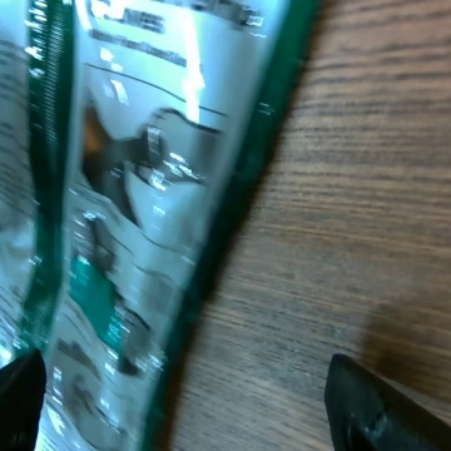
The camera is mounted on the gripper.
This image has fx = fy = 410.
the long green packet seen at (187, 124) depth along approach from the fingertips ... 3.8 cm.
Up or down in image to aim the gripper at the long green packet seen at (187, 124) ... Up.
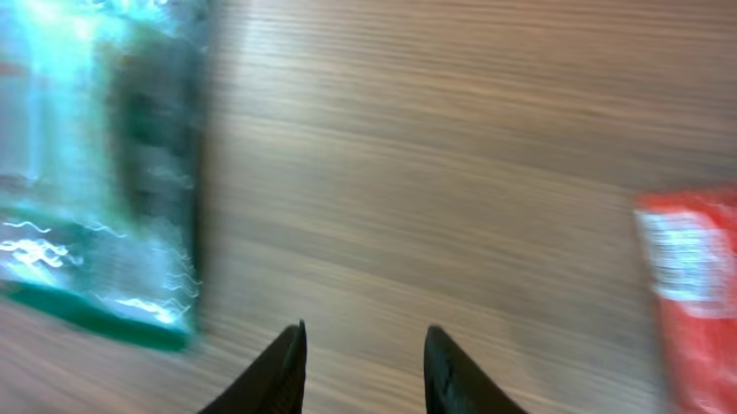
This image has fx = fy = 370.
the red stick packet seen at (686, 219) depth along approach from the fingertips ... 5.3 cm.
Up or down in image to aim the gripper at the long green packet seen at (104, 58) ... Up.
